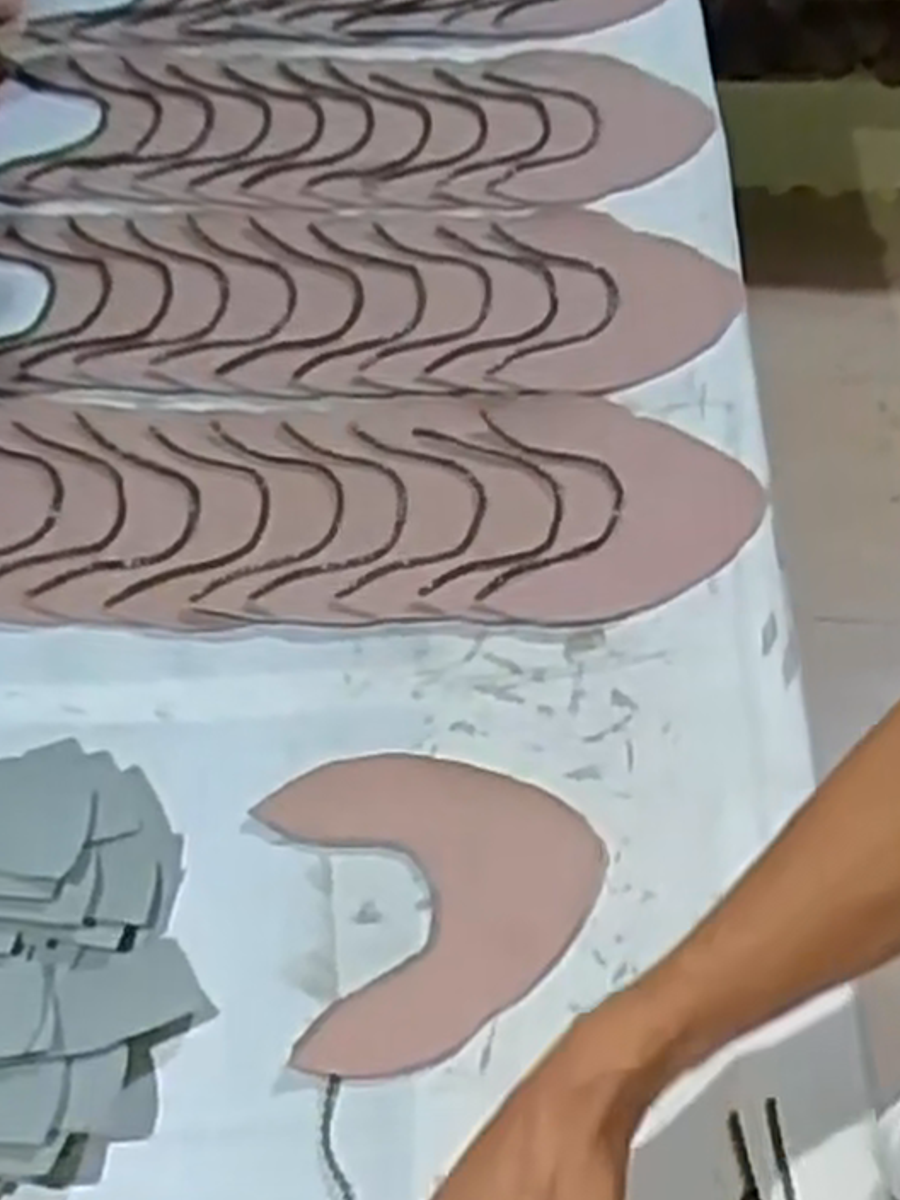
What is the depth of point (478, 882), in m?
0.688
